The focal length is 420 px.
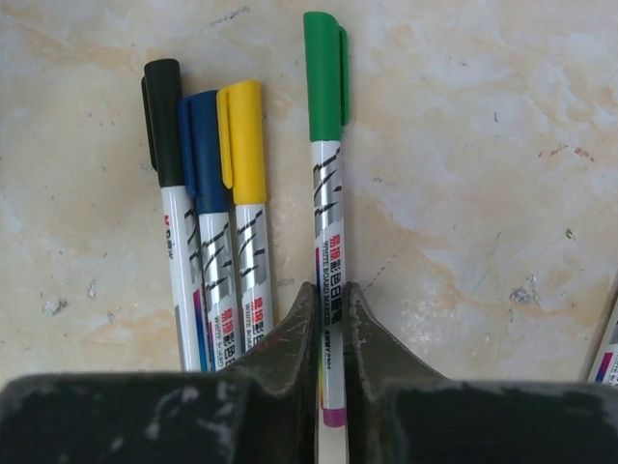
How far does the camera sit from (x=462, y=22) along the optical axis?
142 millimetres

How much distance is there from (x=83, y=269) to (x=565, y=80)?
0.611ft

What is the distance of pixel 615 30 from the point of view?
5.43 inches

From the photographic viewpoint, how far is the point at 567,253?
5.67 inches

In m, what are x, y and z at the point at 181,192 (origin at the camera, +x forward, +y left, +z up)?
(0.145, 0.043, 0.013)

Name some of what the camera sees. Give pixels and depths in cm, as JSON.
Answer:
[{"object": "green-capped pen", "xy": [328, 214], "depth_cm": 13.9}]

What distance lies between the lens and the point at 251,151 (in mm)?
141

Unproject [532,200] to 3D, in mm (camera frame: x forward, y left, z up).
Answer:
(144, -81, 11)

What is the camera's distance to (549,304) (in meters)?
0.15

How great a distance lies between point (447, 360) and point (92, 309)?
13.2 cm

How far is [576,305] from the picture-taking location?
14.5 centimetres

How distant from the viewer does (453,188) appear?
5.74 inches

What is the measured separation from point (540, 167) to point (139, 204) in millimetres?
145

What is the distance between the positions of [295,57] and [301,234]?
62 millimetres

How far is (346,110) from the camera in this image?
14.4cm
